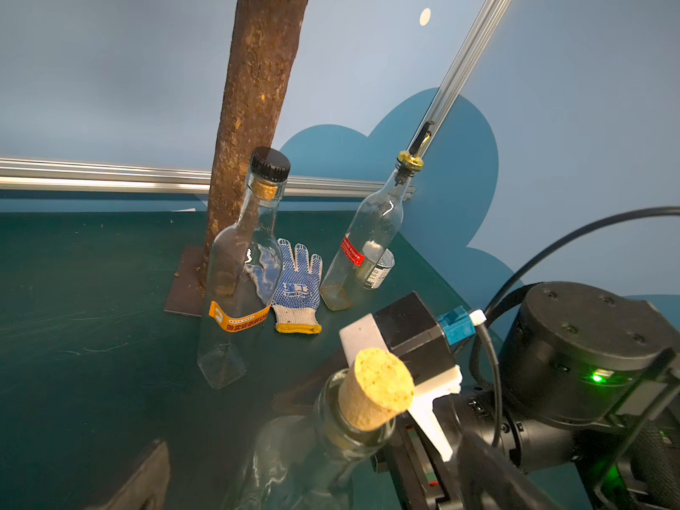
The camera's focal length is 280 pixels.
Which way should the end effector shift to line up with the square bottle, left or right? Left
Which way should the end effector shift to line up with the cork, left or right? Right
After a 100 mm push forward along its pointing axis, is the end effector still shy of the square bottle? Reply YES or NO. YES
